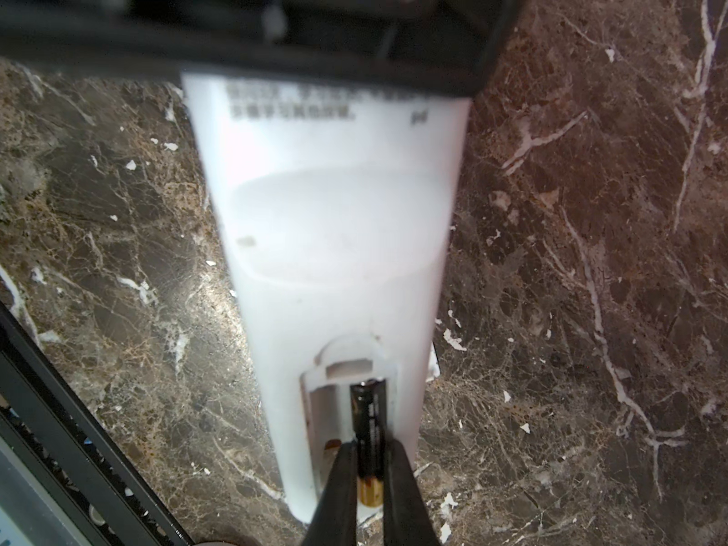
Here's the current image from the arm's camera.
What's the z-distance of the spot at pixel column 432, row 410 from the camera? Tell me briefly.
I'd estimate 230mm.

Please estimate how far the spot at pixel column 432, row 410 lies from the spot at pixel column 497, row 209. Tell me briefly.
Around 149mm.

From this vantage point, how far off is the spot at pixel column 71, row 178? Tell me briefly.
Estimated at 220mm.

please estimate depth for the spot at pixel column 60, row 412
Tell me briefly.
Approximately 229mm.

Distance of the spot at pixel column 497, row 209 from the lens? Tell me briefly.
Somewhere near 224mm.

